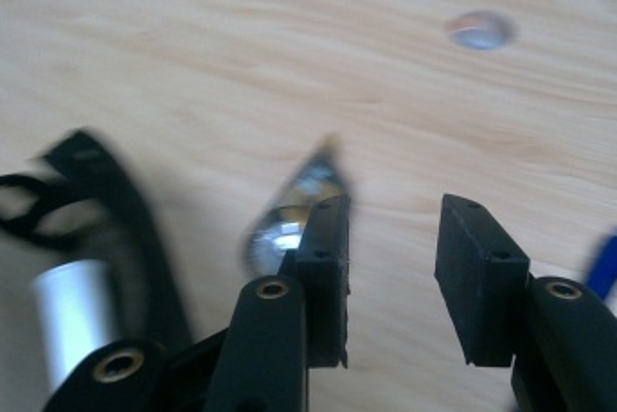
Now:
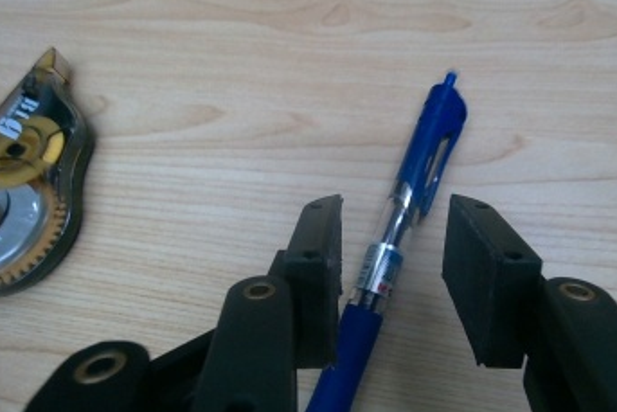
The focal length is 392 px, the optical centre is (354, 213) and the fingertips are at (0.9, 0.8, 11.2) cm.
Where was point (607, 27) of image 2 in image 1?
out of view
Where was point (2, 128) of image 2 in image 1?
[300, 186]
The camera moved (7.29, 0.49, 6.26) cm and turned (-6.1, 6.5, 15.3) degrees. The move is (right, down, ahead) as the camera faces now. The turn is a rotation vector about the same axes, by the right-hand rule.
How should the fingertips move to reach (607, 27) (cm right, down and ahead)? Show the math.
Same point in image 1: out of view, so can't triangulate
Depth ≈ 16.2 cm
Right of the camera ≈ 10.6 cm
Down from the camera ≈ -7.8 cm
Offset = (right, down, depth) - fingertips = (10.6, -7.8, 16.2) - (0.9, 0.8, 11.2) = (9.7, -8.6, 5.0) cm
Would the fingertips close on that exact spot? no
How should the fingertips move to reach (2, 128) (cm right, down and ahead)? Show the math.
Same point in image 1: (300, 186)
Lens distortion: small
Corrected for the turn = (300, 186) rotated by (6.1, -6.5, -15.3) degrees = (242, 165)
Shift in x = 242 - 2 = 240 px
Pixels from centre = 242 - 354 = -112 px
Depth = (focal length * move right - pixels from centre * move ahead) / shift = (392 * 7.29 - (-112) * 6.26) / 240 = (2857.68 - (-701.12)) / 240 = 3558.8 / 240 = 14.8 cm
Right of the camera = (x - centre x) * depth / focal length = (2 - 354) * 14.8 / 392 = -13.3 cm
Down from the camera = (y - centre y) * depth / focal length = (128 - 213) * 14.8 / 392 = -3.2 cm
Offset = (right, down, depth) - fingertips = (-13.3, -3.2, 14.8) - (0.9, 0.8, 11.2) = (-14.2, -4.0, 3.6) cm
Would the fingertips close on that exact spot? no
